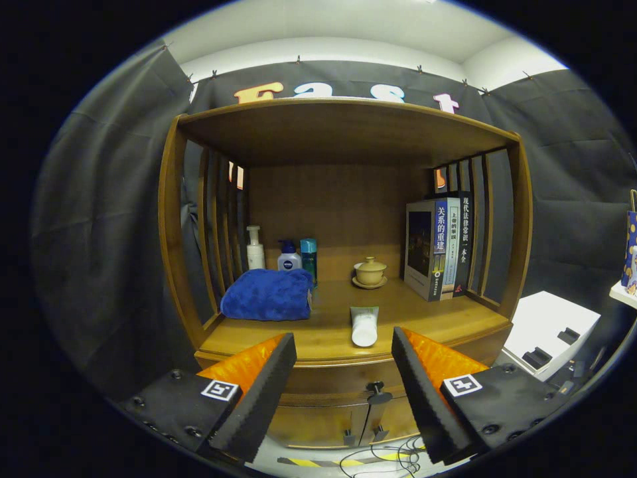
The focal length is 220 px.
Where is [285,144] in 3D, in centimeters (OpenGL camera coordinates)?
(-7.7, 23.9, -43.6)

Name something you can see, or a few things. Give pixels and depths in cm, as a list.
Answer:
- white tube (363, 324): 33.2 cm
- drawer (336, 380): 27.2 cm
- bench (336, 335): 34.5 cm

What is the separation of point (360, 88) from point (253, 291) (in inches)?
59.46

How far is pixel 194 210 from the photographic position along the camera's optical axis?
38.97 inches

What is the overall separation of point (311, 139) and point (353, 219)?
0.329 meters

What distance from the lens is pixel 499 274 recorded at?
1.082 metres

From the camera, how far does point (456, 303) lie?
16.46 inches

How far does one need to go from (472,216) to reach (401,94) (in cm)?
133.9

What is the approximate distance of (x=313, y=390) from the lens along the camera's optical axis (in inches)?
10.87

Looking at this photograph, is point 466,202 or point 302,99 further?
point 466,202

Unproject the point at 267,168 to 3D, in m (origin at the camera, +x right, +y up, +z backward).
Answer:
(-0.163, 0.251, -0.631)

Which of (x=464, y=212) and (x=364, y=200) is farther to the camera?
(x=364, y=200)

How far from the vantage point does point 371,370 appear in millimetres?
270

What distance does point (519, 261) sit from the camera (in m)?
0.278

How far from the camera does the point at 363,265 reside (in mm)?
587

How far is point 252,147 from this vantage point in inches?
17.01

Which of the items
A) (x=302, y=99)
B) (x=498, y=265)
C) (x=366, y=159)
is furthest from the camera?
(x=498, y=265)

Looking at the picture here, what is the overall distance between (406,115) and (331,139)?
177 mm
